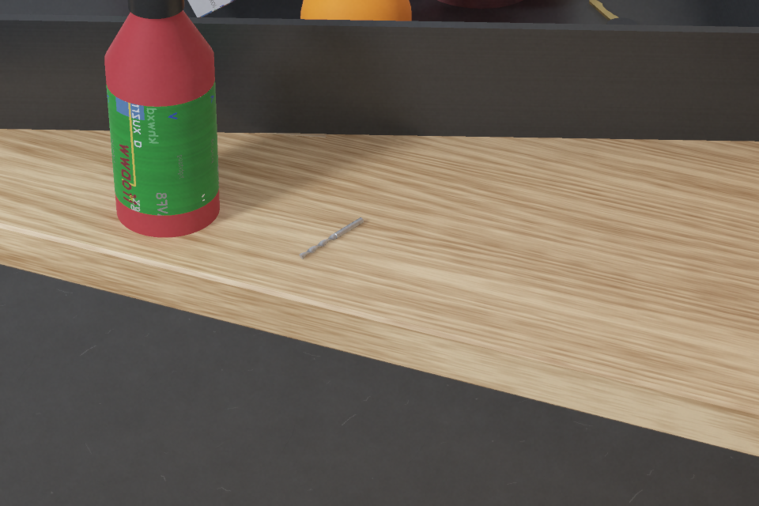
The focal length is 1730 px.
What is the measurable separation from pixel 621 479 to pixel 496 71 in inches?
32.70

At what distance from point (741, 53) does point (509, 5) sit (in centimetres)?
22.1

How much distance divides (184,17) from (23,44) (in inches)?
6.03

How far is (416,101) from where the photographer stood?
41.61 inches

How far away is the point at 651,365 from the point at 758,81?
9.70 inches

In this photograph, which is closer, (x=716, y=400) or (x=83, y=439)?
(x=716, y=400)

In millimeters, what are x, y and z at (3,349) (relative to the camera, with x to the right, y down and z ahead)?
(-421, 108, 1937)

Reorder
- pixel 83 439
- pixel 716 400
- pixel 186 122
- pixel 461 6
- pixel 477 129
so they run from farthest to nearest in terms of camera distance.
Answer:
pixel 83 439 > pixel 461 6 > pixel 477 129 > pixel 186 122 > pixel 716 400

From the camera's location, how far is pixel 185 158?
94.8 cm

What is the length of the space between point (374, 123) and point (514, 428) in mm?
835

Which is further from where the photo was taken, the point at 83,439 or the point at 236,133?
the point at 83,439

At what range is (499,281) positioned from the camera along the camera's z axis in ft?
3.104

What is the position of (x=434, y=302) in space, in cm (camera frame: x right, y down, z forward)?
(2.9, 2.7, 92.9)

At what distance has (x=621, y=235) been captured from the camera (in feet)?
3.232

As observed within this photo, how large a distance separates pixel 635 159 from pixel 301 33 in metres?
0.216

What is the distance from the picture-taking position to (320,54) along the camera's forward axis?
3.407 feet

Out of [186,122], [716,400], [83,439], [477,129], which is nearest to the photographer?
[716,400]

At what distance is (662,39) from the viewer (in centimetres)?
103.3

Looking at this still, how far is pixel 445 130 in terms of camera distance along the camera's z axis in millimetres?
1069

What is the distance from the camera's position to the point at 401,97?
3.463 feet

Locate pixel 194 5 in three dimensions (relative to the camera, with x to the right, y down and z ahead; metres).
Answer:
(-0.120, -0.161, 1.124)

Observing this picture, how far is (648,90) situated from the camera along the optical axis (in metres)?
1.053
